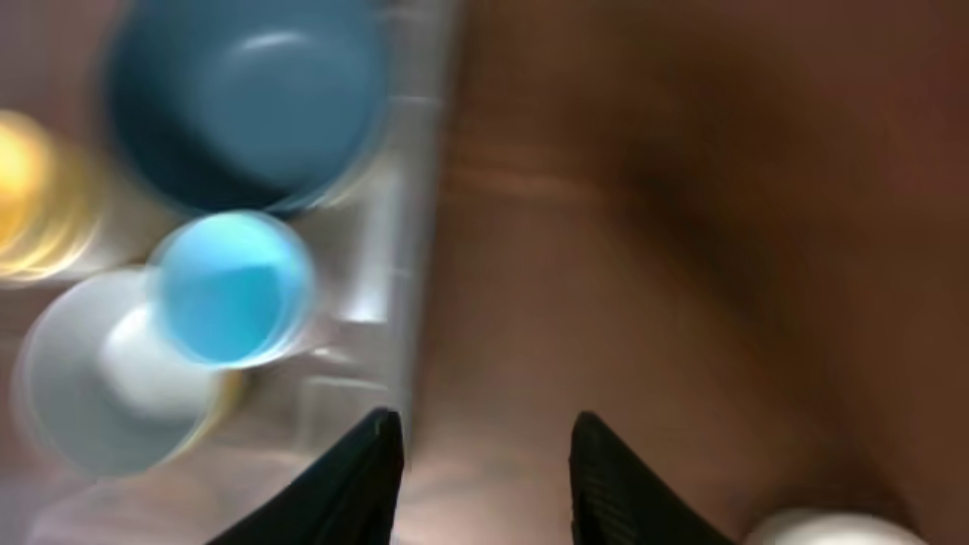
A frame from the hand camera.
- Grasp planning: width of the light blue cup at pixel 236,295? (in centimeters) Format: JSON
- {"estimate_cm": 8.0}
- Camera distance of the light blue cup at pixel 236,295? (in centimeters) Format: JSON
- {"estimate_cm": 25.5}
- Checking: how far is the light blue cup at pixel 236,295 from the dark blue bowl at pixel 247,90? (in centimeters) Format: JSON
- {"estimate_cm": 16.5}
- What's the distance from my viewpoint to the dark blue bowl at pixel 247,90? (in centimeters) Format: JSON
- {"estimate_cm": 33.8}
